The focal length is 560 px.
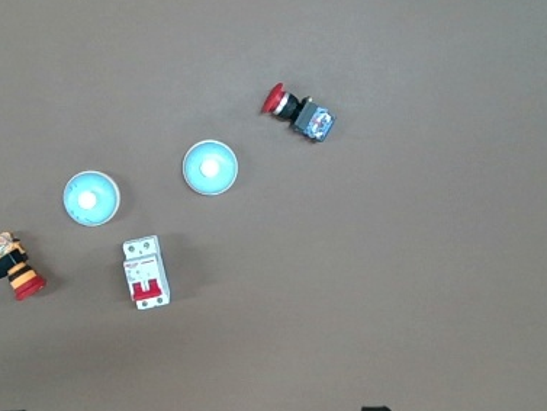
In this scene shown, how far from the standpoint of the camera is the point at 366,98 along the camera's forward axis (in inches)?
26.77

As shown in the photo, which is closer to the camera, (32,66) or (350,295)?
(32,66)

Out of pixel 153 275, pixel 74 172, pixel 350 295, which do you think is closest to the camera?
pixel 153 275

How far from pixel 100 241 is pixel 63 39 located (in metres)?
0.238

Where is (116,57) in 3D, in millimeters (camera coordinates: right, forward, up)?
(-182, 640, 171)

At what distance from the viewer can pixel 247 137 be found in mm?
667

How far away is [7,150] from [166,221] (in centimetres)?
20.1

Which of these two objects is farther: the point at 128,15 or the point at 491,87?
the point at 491,87

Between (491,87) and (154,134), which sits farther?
(491,87)

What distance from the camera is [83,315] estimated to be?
2.158 feet

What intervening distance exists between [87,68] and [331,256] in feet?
1.192

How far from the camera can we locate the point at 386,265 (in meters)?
0.700

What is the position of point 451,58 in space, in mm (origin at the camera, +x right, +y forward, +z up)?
(212, 689, 175)

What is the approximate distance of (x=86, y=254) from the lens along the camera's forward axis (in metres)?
0.653

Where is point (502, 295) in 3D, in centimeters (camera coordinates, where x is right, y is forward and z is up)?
(28.5, 72.1, -11.3)

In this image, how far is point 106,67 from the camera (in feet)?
2.098

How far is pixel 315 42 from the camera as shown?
66.7 centimetres

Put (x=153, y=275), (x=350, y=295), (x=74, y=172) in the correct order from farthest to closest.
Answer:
(x=350, y=295)
(x=74, y=172)
(x=153, y=275)

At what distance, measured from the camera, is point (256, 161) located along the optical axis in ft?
2.199

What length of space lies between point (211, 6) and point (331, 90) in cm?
17.1

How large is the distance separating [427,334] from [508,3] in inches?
16.24

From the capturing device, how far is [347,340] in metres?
0.701
